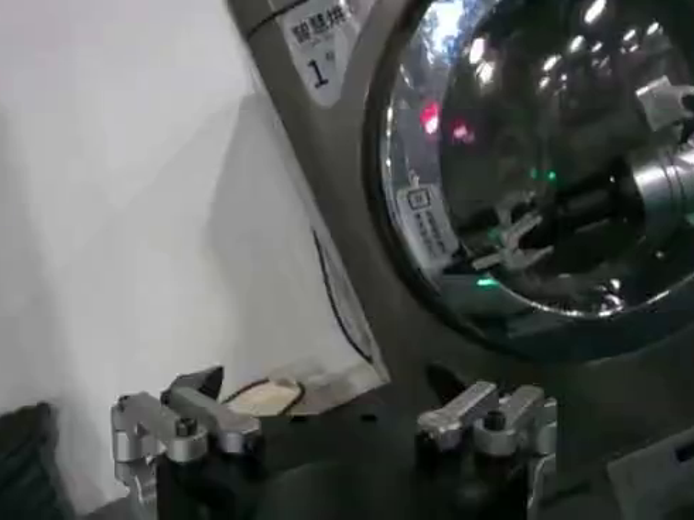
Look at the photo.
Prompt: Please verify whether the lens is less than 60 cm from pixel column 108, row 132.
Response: No.

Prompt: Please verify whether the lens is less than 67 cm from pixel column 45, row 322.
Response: No.

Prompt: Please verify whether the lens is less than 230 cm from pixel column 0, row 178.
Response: Yes.

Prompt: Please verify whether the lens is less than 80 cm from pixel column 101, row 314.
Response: No.

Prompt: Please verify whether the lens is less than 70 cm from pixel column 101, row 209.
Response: No.

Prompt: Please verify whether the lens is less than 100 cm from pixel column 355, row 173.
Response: Yes.

